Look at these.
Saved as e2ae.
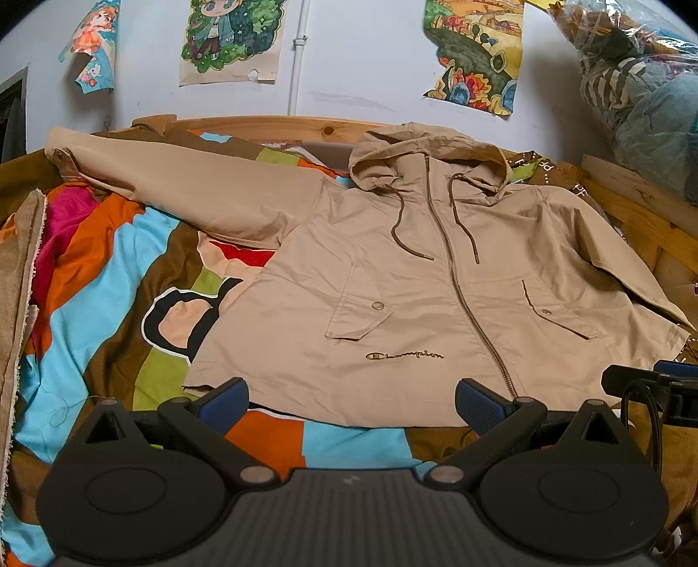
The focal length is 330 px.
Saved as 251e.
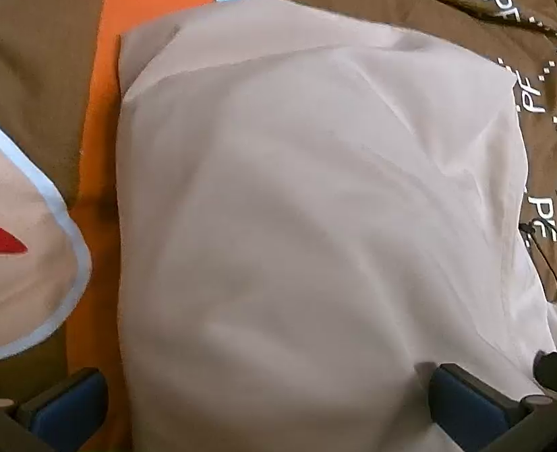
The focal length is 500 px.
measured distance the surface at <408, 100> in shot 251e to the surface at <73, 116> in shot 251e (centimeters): 14.0
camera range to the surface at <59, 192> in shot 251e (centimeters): 18.4
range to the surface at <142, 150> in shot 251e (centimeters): 17.4
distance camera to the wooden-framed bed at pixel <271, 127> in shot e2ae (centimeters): 62.8
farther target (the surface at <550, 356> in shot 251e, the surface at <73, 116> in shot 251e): surface at <550, 356> in shot 251e
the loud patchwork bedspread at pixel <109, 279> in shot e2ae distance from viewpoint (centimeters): 27.0
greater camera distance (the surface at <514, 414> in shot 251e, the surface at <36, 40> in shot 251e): surface at <36, 40> in shot 251e
